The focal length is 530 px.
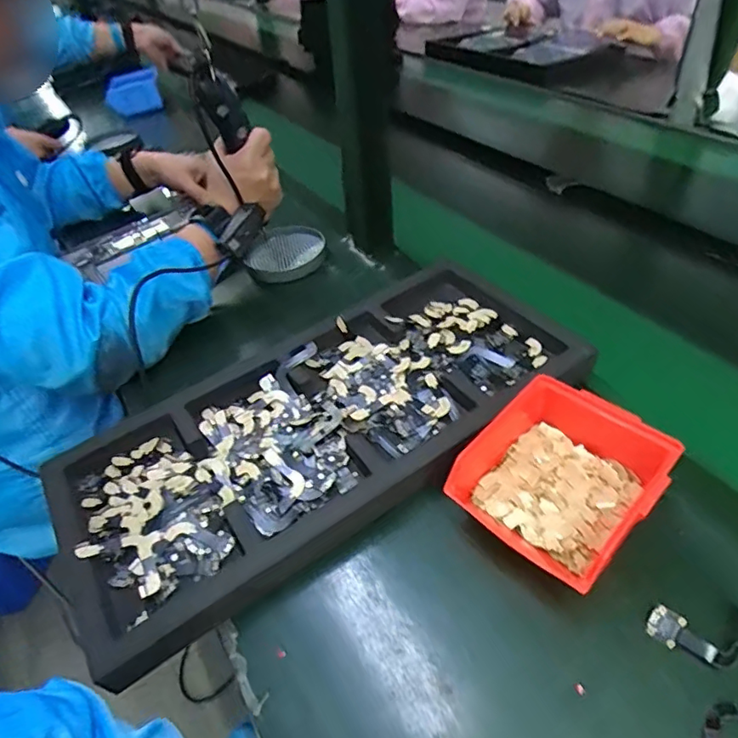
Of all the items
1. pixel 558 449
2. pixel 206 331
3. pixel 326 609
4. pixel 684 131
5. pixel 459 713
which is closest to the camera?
pixel 459 713

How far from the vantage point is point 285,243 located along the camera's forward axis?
769mm

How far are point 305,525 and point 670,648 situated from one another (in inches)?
10.39

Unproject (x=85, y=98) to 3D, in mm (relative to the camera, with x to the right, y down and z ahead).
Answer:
(-713, -681, 1331)

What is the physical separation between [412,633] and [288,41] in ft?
6.864

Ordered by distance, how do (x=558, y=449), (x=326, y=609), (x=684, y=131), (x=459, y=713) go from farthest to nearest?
1. (x=684, y=131)
2. (x=558, y=449)
3. (x=326, y=609)
4. (x=459, y=713)

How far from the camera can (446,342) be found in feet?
1.831

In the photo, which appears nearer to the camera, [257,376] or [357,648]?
[357,648]

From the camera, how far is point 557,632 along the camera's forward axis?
0.366 m

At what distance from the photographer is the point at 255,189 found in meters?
0.641

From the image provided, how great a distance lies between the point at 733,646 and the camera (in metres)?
0.344

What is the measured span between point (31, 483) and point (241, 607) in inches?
18.43

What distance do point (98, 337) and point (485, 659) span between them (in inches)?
18.57

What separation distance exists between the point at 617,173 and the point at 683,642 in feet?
3.740

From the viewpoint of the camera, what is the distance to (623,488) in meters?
0.423

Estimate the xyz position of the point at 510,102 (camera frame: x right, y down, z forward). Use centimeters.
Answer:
(41.3, -77.9, 154.6)

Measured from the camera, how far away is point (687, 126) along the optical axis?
3.070 ft

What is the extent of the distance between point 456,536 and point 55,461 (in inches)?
14.54

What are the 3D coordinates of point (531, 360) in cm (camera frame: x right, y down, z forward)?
(16.3, -0.9, 53.1)

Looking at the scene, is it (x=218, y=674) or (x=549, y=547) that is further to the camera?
(x=218, y=674)

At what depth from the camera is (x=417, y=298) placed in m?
0.610

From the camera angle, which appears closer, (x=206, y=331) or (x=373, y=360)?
(x=373, y=360)

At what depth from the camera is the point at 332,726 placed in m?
0.338
